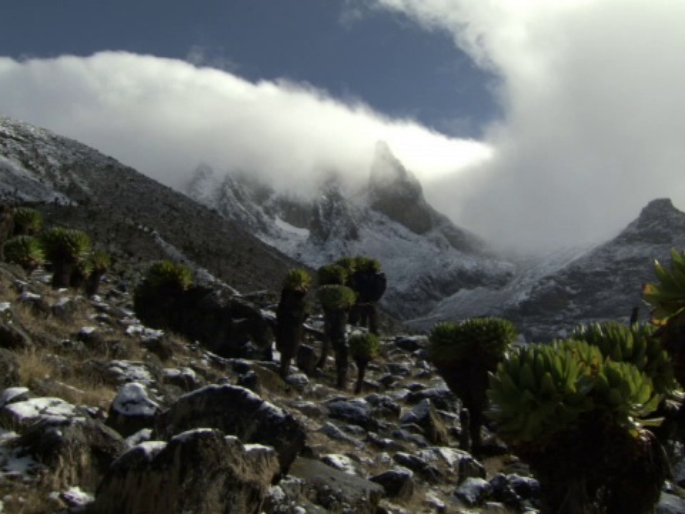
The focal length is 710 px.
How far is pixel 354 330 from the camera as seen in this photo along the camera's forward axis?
38.1 metres

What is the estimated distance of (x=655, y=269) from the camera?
801 cm

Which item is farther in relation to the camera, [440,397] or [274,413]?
[440,397]

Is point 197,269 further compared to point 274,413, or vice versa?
point 197,269

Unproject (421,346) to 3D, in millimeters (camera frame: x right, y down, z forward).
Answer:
(4360, 4902, 38579)

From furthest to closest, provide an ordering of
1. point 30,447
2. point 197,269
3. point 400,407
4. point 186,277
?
point 197,269 → point 186,277 → point 400,407 → point 30,447

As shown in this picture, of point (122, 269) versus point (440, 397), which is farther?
point (122, 269)

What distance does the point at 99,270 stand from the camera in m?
27.9

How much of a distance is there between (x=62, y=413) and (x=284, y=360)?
16.4 meters

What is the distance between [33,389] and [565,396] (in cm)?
644

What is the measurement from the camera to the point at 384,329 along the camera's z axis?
199 ft

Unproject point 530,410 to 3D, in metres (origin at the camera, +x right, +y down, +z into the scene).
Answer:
(2.15, 1.76, 7.98)

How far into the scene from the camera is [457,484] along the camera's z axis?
534 inches

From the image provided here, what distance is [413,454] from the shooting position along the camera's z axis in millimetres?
14125

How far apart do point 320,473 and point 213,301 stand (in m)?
17.0

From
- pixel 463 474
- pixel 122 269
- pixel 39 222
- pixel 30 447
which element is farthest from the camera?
pixel 122 269

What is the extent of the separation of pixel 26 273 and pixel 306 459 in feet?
54.6

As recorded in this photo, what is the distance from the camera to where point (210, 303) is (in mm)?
25784

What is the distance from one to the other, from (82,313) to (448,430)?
34.4 feet

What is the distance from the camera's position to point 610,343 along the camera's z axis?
30.8 feet

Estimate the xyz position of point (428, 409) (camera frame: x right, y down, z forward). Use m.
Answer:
(2.34, 4.11, 18.98)

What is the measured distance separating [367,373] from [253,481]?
79.3 feet

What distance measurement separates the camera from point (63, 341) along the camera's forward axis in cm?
1244
